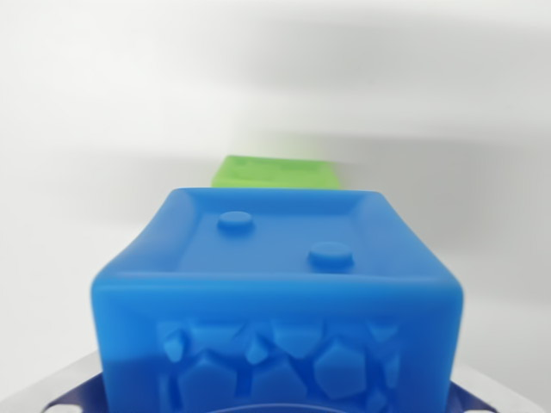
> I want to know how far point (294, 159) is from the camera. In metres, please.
0.226 metres
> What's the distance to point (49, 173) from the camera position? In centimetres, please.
22.9 centimetres
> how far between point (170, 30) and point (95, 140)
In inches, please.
2.6 inches
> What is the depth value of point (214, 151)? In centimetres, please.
22.5 centimetres
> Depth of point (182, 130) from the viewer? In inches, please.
8.7 inches
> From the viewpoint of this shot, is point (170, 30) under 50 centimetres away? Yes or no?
yes
